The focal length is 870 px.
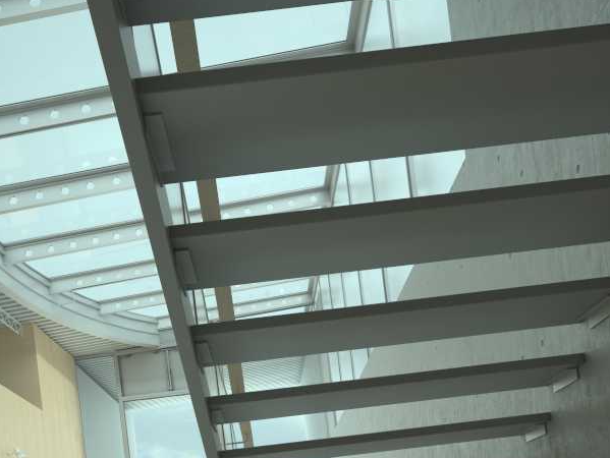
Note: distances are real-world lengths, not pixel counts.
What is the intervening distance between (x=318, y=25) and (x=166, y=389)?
9.47 m

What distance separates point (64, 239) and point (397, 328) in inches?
382

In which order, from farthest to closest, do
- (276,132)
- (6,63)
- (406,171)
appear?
(6,63) → (406,171) → (276,132)

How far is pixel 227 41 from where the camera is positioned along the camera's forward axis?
889 cm

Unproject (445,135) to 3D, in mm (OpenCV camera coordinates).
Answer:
(384, -235, 2638)

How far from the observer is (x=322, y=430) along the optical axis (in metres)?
16.5

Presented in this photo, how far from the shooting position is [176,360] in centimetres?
1696

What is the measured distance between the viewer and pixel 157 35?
8541mm

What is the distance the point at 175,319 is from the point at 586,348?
1685 mm

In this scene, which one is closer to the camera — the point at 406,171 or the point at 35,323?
the point at 406,171

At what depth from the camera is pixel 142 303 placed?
15.5 metres

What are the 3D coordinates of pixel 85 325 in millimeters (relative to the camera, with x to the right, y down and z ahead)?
(-3688, 1514, 14817)

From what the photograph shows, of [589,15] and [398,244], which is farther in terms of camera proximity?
[589,15]

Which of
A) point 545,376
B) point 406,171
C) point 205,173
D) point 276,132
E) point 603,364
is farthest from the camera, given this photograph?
point 406,171

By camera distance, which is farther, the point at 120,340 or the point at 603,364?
the point at 120,340

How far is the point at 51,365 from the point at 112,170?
209 inches

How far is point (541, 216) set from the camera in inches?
112

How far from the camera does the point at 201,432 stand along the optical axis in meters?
3.45

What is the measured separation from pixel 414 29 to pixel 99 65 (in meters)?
3.33

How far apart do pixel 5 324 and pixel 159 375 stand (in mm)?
4269

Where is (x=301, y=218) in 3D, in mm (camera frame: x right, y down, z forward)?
(-9, -26, 2650)

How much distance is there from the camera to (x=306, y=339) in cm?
325

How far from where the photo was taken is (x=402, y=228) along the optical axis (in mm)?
2792
